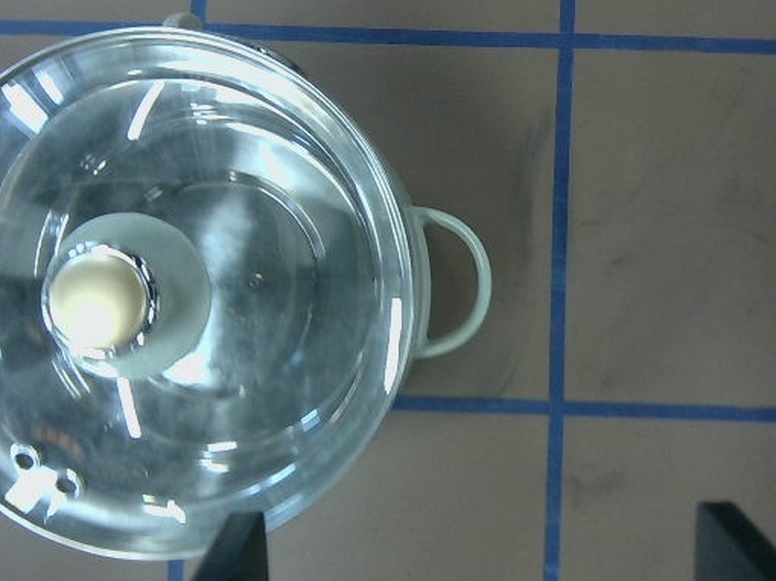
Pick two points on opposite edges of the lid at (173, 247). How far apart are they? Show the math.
Physical span ≈ 24.1 cm
Edge pixels: (173, 29), (173, 555)
Span in the image = 555 - 29 = 526 px
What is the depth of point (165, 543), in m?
0.32
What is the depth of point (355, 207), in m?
0.36
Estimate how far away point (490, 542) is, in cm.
45.4
